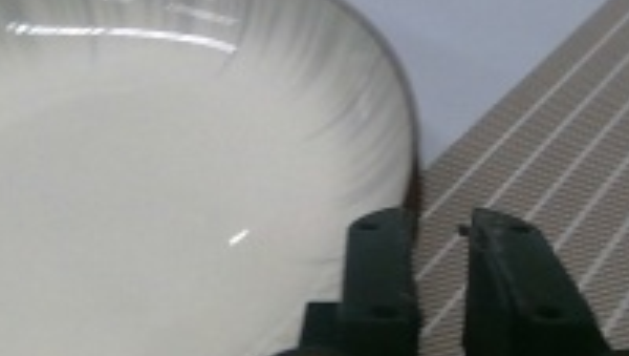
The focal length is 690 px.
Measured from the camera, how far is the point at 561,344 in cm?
7.1

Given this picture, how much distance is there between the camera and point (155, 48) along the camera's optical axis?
245mm

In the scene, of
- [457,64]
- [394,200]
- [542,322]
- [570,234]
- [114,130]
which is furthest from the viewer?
[457,64]

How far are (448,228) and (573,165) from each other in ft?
0.16

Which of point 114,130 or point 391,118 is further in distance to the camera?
point 114,130

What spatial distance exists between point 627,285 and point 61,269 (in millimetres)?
162

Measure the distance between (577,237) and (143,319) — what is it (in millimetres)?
127

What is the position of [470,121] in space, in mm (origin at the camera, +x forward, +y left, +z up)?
(238, -55, 20)

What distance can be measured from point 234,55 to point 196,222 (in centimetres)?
6.0

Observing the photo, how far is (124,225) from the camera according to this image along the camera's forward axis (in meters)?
0.21

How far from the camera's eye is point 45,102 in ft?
0.81

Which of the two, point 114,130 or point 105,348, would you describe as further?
point 114,130

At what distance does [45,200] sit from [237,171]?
0.06 metres

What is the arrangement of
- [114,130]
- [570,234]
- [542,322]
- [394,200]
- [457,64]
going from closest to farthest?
[542,322], [394,200], [570,234], [114,130], [457,64]

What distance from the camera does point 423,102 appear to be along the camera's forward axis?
0.25 m

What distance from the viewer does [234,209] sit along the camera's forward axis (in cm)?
20.9

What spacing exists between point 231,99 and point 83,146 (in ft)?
0.17

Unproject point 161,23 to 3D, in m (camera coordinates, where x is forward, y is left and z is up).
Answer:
(0.243, 0.050, 0.051)

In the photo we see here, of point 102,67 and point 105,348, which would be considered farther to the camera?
point 102,67

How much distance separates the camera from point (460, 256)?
0.20 meters

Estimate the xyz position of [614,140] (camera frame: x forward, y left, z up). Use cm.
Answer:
(22.4, -10.1, 1.3)

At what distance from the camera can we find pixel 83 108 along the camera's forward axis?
24.4 cm

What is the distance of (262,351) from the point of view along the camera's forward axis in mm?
176
